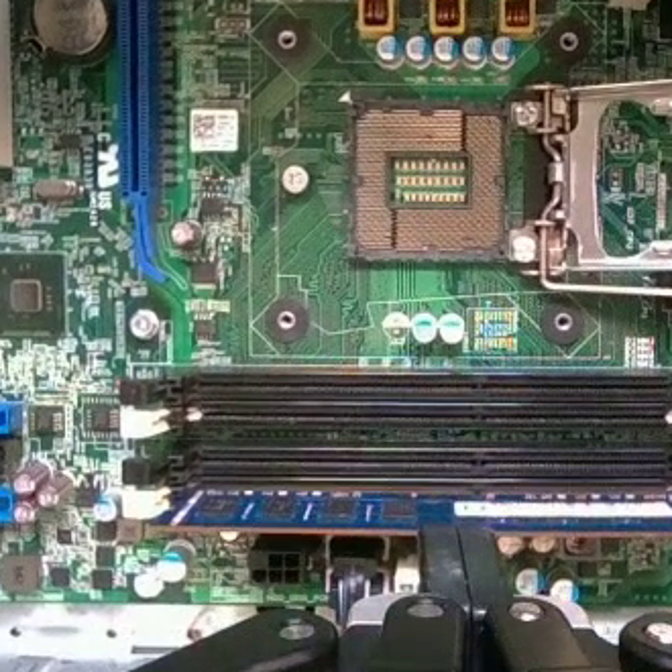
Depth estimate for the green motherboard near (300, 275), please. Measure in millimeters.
roughly 219 mm

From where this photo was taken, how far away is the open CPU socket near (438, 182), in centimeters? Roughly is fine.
roughly 22 cm

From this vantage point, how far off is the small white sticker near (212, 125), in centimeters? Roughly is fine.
roughly 22 cm

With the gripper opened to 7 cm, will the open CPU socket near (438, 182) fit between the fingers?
yes

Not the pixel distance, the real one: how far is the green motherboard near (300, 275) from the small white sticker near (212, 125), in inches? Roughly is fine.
roughly 2 in

